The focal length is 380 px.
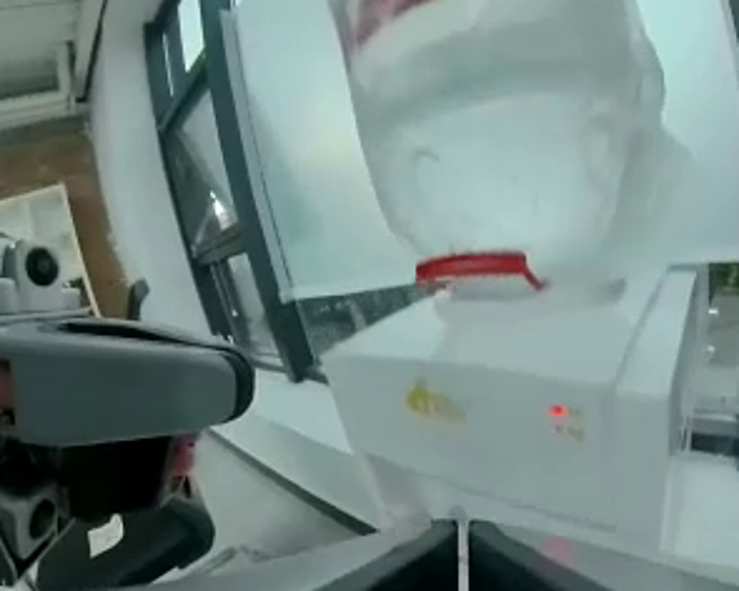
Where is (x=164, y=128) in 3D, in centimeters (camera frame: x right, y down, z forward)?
(-125.0, -99.2, 216.5)

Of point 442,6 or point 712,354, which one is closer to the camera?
point 442,6

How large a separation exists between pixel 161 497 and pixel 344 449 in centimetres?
98.7

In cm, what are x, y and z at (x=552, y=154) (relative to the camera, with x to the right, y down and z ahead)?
(10.8, -9.0, 20.8)

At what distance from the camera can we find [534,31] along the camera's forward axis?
0.19 metres

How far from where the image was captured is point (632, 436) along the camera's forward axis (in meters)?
0.15

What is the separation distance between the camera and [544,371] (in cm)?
19.0

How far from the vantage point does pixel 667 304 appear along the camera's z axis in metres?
0.22

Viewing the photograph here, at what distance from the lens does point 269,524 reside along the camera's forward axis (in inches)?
51.73

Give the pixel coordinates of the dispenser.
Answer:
(532,386)

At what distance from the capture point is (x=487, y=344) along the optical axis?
24.2 centimetres

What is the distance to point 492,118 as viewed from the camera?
0.715ft

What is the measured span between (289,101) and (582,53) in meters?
1.33

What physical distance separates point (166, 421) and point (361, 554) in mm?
76

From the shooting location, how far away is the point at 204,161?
2.00m

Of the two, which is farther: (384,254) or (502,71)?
(384,254)

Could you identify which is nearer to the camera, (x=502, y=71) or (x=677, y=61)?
(x=502, y=71)

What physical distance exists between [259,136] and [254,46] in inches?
14.26
